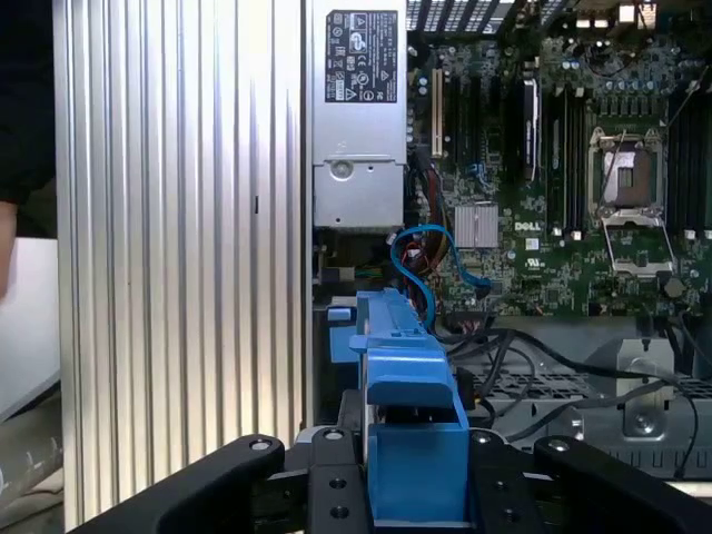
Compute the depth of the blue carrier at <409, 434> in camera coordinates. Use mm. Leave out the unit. 103
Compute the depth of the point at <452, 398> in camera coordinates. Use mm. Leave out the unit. 105
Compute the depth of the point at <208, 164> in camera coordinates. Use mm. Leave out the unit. 470
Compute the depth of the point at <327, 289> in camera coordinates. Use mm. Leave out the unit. 354
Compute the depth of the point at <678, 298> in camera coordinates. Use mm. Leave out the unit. 453
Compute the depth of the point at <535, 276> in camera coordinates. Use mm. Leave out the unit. 455
